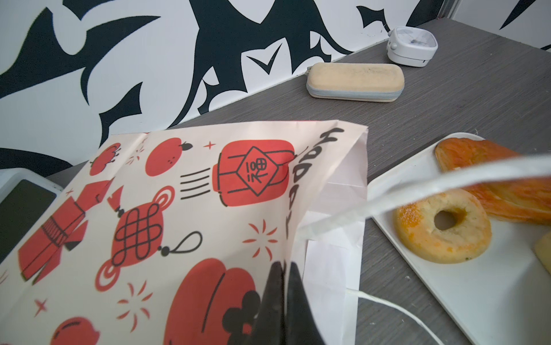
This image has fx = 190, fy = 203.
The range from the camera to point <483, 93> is 36.5 cm.
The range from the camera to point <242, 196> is 15.4 cm.
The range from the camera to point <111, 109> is 35.6 cm.
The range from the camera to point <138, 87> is 35.4 cm.
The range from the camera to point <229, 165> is 16.8 cm.
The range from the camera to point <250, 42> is 39.4 cm.
